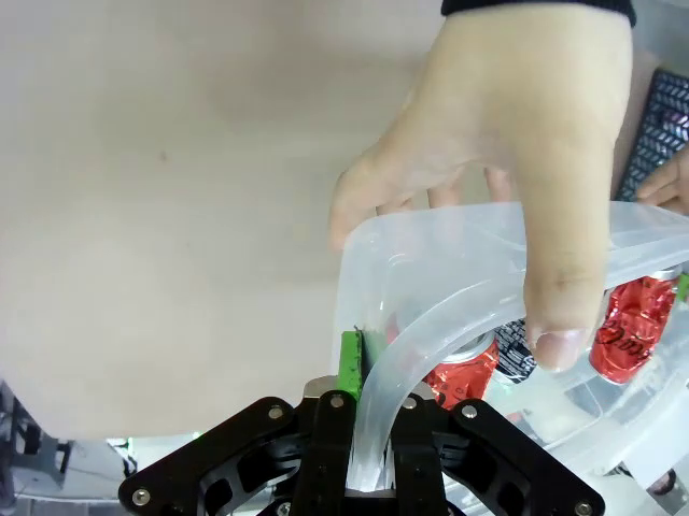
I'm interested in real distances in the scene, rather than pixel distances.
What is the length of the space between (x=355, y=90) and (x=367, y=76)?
1.6cm

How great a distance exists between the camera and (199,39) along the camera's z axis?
10.02 inches

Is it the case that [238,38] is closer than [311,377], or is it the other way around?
[238,38]

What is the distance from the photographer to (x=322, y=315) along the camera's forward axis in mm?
454

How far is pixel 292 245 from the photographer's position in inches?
15.31

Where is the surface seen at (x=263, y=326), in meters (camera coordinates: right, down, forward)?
(-0.093, 0.072, 0.440)

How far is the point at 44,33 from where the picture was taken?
0.669 ft

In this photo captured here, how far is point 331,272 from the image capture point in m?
0.42

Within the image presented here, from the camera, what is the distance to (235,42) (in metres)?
0.26

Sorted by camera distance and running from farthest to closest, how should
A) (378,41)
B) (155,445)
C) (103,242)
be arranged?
(155,445), (103,242), (378,41)

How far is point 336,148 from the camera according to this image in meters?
0.34

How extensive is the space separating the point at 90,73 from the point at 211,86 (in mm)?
105

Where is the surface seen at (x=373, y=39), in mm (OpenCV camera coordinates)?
(24, -189, 291)

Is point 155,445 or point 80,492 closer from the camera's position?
point 155,445

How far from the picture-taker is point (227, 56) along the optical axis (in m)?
0.27

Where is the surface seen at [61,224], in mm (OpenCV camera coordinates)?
(-268, -38, 301)

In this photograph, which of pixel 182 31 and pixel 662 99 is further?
pixel 662 99

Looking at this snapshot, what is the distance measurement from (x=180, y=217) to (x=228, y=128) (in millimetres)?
95

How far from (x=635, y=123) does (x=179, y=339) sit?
66.7cm

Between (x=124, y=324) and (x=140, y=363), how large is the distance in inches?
2.67

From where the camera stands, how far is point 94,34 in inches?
8.76

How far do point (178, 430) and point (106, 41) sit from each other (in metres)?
0.52

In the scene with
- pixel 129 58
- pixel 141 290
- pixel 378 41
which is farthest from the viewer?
pixel 141 290
